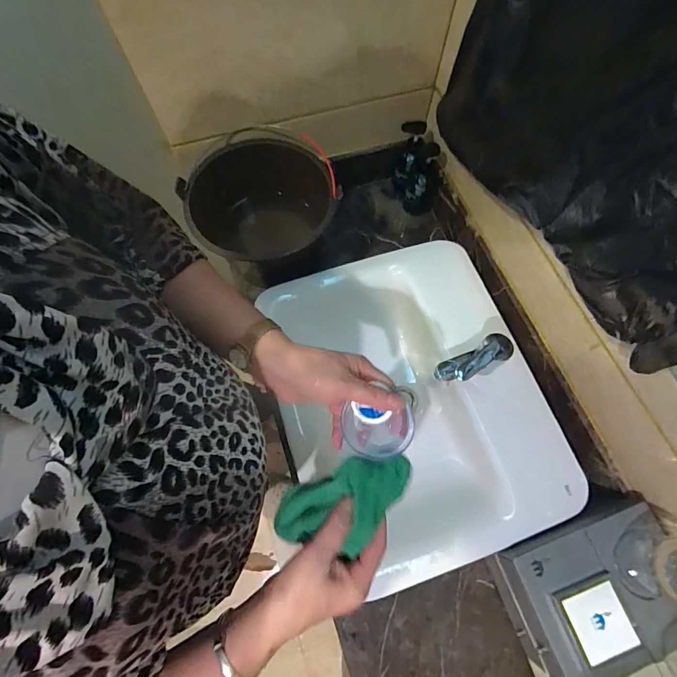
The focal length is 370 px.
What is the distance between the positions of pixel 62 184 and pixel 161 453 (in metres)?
0.20

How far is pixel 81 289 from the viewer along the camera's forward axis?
8.41 inches

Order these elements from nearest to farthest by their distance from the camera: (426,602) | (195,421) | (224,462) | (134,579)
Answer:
(134,579)
(195,421)
(224,462)
(426,602)

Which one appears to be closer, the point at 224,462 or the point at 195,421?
the point at 195,421

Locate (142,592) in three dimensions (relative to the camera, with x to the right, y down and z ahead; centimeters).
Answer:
(-11.0, 14.3, 20.9)

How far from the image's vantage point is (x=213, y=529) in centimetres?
27.4

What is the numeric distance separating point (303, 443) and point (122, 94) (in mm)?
644

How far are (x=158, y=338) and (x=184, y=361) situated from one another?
3.2cm

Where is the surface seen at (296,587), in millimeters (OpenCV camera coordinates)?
(-35, 211, 314)

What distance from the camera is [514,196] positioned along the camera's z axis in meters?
0.53

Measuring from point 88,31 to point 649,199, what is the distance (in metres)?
0.73

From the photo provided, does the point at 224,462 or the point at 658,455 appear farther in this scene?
the point at 658,455

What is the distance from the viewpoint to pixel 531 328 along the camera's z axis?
27.30 inches

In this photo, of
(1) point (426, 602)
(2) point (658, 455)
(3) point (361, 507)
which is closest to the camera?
(3) point (361, 507)

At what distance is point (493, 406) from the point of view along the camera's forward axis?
26.04 inches

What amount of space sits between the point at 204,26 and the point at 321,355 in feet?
1.77

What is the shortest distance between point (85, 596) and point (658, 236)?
551 millimetres

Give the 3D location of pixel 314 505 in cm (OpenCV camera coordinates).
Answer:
(-2.5, 17.3, 38.5)

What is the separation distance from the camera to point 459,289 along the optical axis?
725mm

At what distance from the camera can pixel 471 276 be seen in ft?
2.36

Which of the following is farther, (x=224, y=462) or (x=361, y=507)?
(x=361, y=507)

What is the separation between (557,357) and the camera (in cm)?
65.9

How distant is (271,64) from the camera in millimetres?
610
